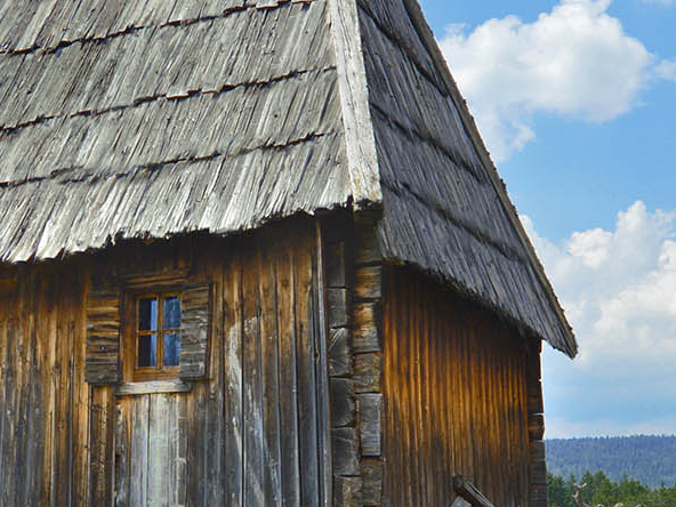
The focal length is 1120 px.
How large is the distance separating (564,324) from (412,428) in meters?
4.45

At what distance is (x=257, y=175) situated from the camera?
931cm

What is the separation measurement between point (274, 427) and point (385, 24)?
5.01 meters

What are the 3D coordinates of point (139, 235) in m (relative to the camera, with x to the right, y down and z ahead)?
(-1.66, -0.15, 9.30)

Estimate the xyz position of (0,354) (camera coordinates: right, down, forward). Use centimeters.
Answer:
(-318, 95, 1034)

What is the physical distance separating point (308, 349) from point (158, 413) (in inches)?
59.9

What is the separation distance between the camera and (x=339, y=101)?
31.4 ft

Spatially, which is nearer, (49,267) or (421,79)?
(49,267)

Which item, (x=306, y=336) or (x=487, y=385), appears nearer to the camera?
(x=306, y=336)

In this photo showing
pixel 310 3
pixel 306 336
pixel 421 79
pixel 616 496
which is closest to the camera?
pixel 306 336

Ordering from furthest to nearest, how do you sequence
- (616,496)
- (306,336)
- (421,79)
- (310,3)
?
(616,496), (421,79), (310,3), (306,336)

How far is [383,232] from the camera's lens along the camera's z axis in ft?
29.6

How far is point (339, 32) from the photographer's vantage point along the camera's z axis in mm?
10307

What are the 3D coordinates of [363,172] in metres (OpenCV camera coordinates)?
(0.19, -0.62, 8.77)

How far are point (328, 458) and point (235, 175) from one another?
246 cm

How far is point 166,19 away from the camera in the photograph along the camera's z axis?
1165 cm

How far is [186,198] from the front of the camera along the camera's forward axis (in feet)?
31.0

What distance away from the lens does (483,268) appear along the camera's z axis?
11.4 m

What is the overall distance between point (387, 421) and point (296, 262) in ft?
5.13

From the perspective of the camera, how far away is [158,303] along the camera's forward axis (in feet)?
32.8

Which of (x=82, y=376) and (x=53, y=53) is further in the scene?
(x=53, y=53)

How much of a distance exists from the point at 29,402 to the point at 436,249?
397 centimetres

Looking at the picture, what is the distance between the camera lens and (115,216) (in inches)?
376
